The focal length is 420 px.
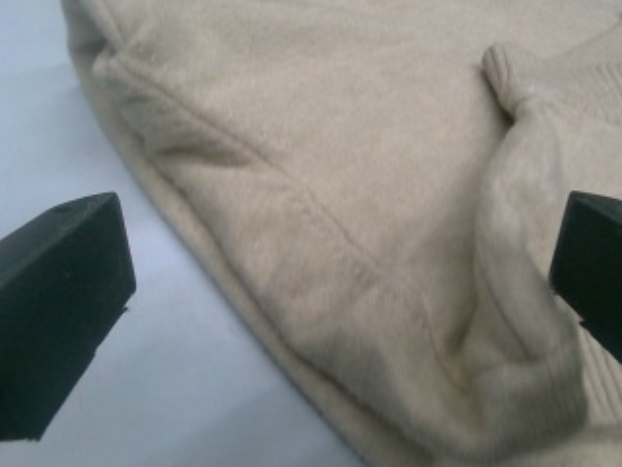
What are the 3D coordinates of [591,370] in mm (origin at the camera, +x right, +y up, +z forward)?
(72, -35, 105)

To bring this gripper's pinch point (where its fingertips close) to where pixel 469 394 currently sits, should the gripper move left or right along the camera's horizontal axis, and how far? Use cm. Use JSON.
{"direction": "right", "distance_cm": 3.1}

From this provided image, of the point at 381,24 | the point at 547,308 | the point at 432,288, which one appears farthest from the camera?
the point at 381,24

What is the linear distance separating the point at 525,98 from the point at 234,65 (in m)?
0.12

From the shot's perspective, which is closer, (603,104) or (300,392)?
(300,392)

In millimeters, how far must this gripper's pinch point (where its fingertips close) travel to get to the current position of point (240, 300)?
50

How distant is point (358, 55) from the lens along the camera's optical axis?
0.654ft

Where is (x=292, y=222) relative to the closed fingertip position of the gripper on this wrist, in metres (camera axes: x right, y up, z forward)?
(-0.014, -0.001, 0.039)

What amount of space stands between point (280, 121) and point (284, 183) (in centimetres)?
3.1

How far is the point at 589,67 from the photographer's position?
0.656ft

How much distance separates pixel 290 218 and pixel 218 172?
3.4 centimetres

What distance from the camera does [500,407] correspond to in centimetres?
9.2

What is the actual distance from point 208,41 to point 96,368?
0.13 metres

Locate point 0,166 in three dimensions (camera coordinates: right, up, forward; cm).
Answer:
(-12.1, 2.6, 16.7)

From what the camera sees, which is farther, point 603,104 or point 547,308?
point 603,104

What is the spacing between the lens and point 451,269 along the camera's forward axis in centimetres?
14.3

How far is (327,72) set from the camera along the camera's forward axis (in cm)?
18.9

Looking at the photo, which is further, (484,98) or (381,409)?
(484,98)

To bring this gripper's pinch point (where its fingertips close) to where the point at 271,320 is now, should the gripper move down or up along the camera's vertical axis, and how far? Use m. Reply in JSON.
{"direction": "down", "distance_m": 0.032}

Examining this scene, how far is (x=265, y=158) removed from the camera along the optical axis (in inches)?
6.26

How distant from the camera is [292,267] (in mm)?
140

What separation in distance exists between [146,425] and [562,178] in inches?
6.35

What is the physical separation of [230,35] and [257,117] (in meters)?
0.04

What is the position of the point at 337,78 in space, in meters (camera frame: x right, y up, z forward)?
(0.012, 0.069, 0.188)

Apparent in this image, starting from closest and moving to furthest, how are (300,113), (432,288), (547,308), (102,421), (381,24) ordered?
(547,308)
(102,421)
(432,288)
(300,113)
(381,24)

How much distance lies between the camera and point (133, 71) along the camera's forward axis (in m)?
0.15

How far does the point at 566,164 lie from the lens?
16.1cm
